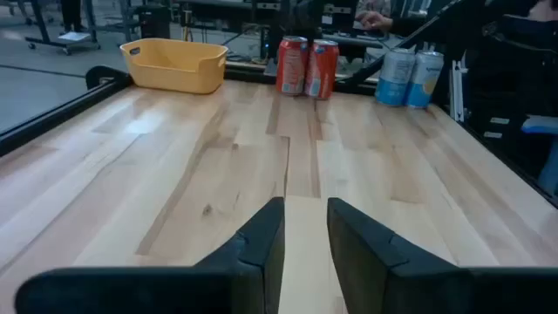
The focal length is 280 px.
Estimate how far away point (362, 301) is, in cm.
7.3
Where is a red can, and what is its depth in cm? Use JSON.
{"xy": [324, 52], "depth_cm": 60.3}
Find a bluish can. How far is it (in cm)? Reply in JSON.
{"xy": [396, 72], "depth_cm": 62.7}
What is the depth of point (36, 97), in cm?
246.7
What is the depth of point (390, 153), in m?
0.46
